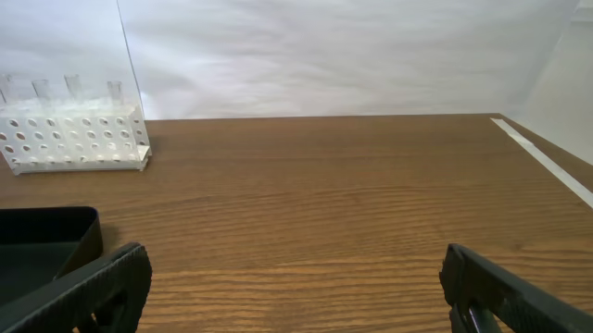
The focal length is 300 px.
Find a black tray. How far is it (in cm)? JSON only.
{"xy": [50, 236], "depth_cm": 31.6}
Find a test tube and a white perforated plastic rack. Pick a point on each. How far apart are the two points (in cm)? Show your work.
Test tube: at (72, 79), depth: about 44.1 cm
White perforated plastic rack: at (75, 133), depth: about 41.1 cm
Gap across the image: about 8.8 cm
Depth gap = 44.1 - 41.1 = 3.0 cm
Straight-line distance = sqrt(gap across the image^2 + depth gap^2) = sqrt(8.8^2 + 3.0^2) = 9.3 cm
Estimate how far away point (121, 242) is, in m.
0.327
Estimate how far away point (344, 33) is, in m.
0.559
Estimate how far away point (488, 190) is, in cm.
43.6
